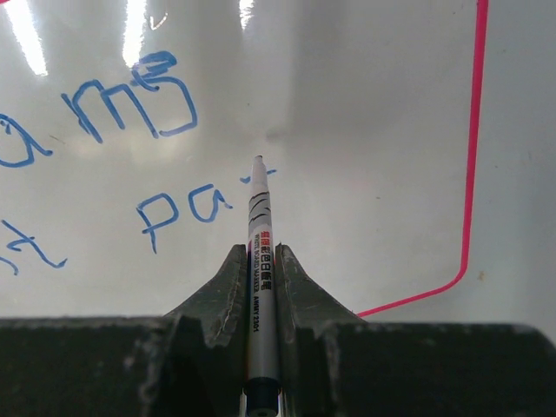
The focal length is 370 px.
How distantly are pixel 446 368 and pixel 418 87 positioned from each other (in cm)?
21.0

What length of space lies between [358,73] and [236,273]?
143 millimetres

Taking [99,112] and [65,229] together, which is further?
[65,229]

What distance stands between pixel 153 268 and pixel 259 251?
0.152 m

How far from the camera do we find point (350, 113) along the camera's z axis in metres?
0.216

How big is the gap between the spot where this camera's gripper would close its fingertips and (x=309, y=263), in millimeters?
137

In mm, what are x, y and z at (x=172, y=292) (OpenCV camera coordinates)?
(-78, 62, 274)

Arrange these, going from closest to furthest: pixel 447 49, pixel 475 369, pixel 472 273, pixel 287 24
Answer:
1. pixel 475 369
2. pixel 287 24
3. pixel 447 49
4. pixel 472 273

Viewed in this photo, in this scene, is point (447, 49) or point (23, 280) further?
point (23, 280)

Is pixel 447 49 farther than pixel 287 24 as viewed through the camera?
Yes

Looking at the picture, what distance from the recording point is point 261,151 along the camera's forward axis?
0.725 feet

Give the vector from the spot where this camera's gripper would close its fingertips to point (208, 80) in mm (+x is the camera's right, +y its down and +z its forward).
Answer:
(-30, -84, 42)

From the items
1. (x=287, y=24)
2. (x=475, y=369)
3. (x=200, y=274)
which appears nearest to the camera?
(x=475, y=369)

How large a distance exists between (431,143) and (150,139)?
0.170 metres

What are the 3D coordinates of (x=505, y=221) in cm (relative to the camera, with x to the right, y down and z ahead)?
(21.1, 1.2, 35.3)

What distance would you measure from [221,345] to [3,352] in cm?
3.4

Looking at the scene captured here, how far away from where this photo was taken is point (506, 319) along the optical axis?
338mm

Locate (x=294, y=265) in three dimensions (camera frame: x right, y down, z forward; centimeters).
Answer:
(0.5, 1.8, 11.7)

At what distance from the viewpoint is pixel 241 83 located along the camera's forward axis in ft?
0.642

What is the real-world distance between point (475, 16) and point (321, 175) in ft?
0.382

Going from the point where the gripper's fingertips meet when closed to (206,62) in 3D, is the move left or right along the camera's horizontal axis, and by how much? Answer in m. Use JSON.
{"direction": "left", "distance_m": 0.030}

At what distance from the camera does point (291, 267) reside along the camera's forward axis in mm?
115

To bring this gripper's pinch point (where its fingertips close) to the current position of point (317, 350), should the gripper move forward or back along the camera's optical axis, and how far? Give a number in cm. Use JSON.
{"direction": "back", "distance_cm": 10.8}

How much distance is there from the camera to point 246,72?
0.193m

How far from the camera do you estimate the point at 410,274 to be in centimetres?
30.6

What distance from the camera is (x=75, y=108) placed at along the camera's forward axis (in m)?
0.188

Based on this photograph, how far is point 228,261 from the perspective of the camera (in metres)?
0.119
